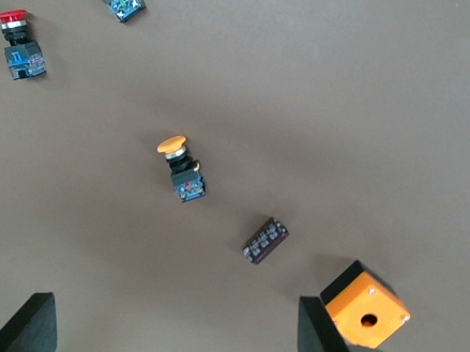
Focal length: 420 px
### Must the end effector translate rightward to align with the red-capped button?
Nope.

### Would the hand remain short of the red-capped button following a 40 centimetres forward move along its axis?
Nope.

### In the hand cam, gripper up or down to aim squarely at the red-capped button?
up

